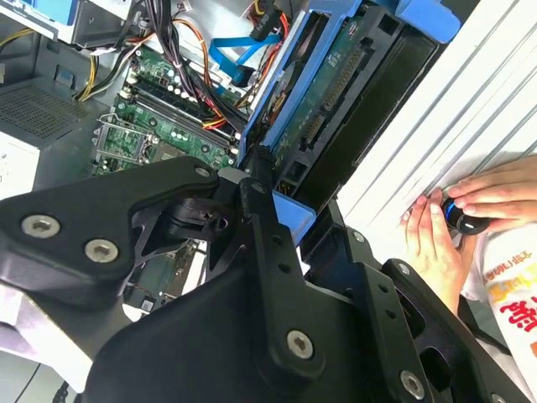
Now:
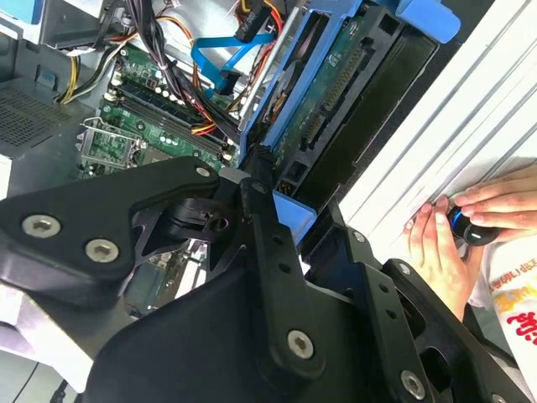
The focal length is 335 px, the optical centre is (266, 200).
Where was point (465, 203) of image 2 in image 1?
[458, 194]
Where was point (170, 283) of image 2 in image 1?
[180, 272]
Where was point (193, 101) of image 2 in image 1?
[204, 97]
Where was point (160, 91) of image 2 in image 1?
[172, 89]
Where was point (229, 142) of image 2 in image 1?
[237, 136]
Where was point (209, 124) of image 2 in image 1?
[219, 119]
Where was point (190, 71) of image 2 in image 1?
[201, 71]
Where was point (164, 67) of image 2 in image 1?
[179, 66]
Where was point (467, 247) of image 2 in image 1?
[461, 237]
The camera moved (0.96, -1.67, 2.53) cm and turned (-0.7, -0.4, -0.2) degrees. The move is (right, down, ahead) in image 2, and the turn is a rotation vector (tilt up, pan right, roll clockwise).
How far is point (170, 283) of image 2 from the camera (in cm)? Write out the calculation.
Same point in image 1: (180, 272)
Lens distortion: small
With the camera's turn undone = (180, 272) rotated by (0.7, 0.4, 0.2) degrees = (182, 267)
Shift in y = 267 - 283 = -16 px
Pixels from centre = 267 - 200 = 67 px
Depth = (focal length · move down - pixels from centre · move ahead) / shift = (335 · (-1.67) - 67 · 2.53) / (-16) = (-559.45 - 169.51) / (-16) = -728.96 / (-16) = 45.6 cm
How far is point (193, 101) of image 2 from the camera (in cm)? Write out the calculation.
Same point in image 1: (204, 97)
Lens distortion: small
With the camera's turn undone = (204, 97) rotated by (0.7, 0.4, 0.2) degrees = (207, 92)
Shift in x = 207 - 193 = 14 px
Pixels from centre = 207 - 266 = -59 px
Depth = (focal length · move right - pixels from centre · move ahead) / shift = (335 · 0.96 - (-59) · 2.53) / 14 = (321.6 - (-149.27)) / 14 = 470.87 / 14 = 33.6 cm
